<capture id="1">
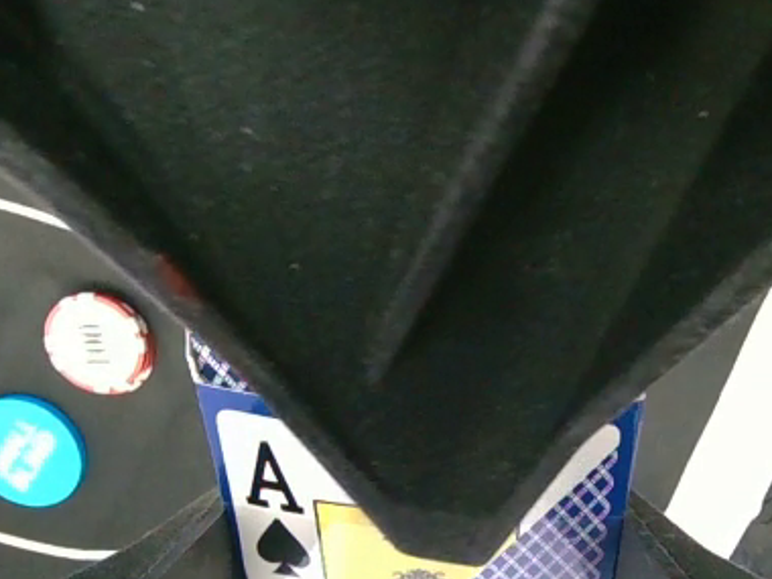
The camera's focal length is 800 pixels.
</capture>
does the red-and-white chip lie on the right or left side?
Left
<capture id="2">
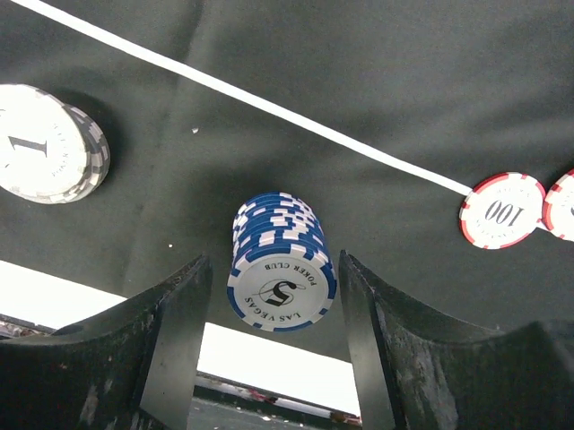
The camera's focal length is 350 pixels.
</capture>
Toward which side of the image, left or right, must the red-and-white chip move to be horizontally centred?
Left
